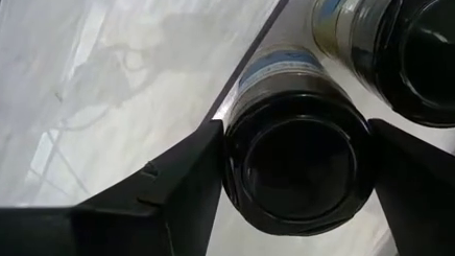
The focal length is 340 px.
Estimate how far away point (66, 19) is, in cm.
19.9
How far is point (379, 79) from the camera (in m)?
0.097
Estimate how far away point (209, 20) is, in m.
0.206
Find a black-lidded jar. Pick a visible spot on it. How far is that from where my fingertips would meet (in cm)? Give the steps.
Where the fingertips would meet: pixel (304, 138), depth ≈ 10.9 cm
Black-lidded jar: pixel (298, 169), depth ≈ 9.6 cm
Ahead = object depth - fingertip depth = 9.6 - 10.9 = -1.3 cm
Right of the fingertips ≈ -0.3 cm
Down from the fingertips ≈ 0.7 cm
Straight-line distance = √(ahead² + right² + down²) = √((-1.3)² + (-0.3)² + 0.7²) = 1.5 cm
